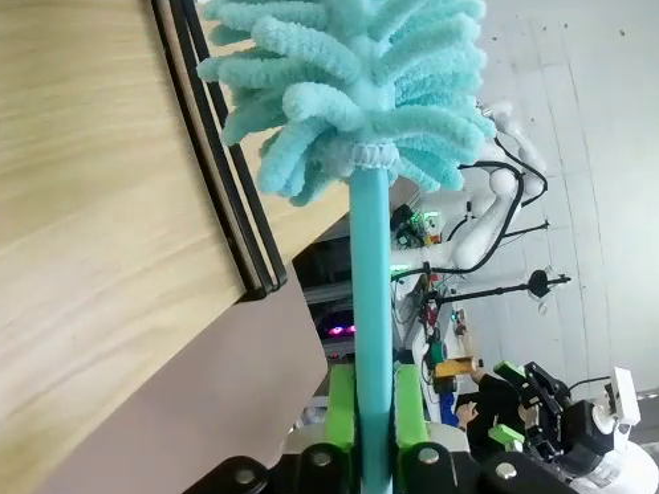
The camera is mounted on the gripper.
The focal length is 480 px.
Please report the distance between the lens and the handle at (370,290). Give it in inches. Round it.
5in.

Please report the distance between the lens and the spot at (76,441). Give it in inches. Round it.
7in.

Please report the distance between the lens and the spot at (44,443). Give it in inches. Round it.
6in.

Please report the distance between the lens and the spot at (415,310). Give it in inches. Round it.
89in.

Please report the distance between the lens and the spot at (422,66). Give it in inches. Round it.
5in.

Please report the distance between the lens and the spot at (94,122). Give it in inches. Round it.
8in.

